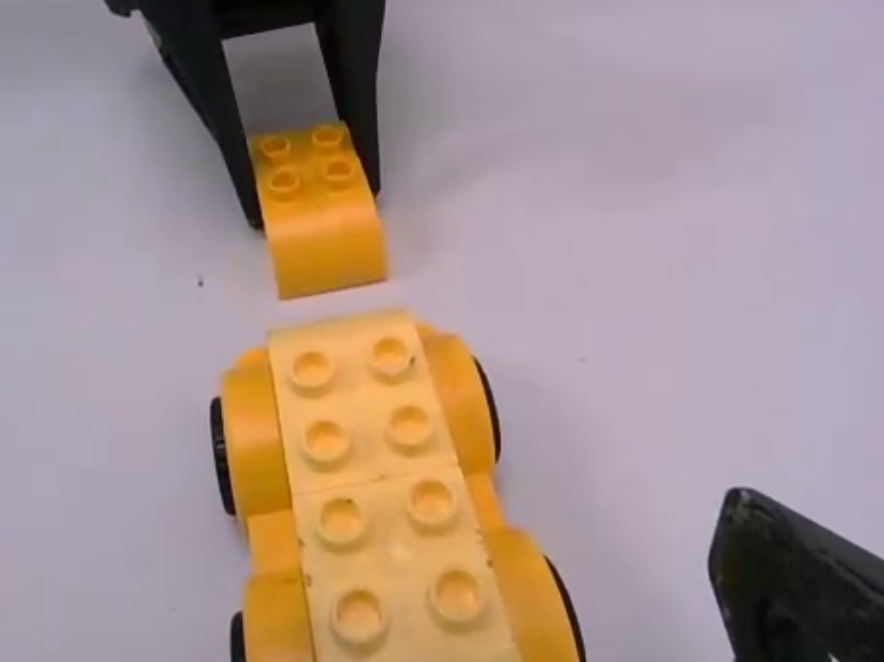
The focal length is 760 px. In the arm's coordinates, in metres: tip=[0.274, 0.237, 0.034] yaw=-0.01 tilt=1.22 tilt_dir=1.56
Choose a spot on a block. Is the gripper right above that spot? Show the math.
Block: at (320, 210)
Where the gripper would land: (352, 627)
Offset right in the picture ≈ -0.007 m
Offset up in the picture ≈ 0.116 m
Picture right, in the arm's axes = (cos(yaw), sin(yaw)) = (cos(-0.01), sin(-0.01)) = (1.000, -0.010)
Picture up, in the arm's axes = (-sin(yaw), cos(yaw)) = (0.010, 1.000)
Move = offset right × picture right + offset up × picture up = -0.007 × (1.000, -0.010) + 0.116 × (0.010, 1.000) = (-0.006, 0.116) m
Goal = tip + move = (0.274, 0.237) + (-0.006, 0.116) = (0.268, 0.353) m
Length of the move = √((-0.006)² + 0.116²) = 0.116 m
Lined up (within 0.02 m)? 0.116 ≥ 0.02, so no
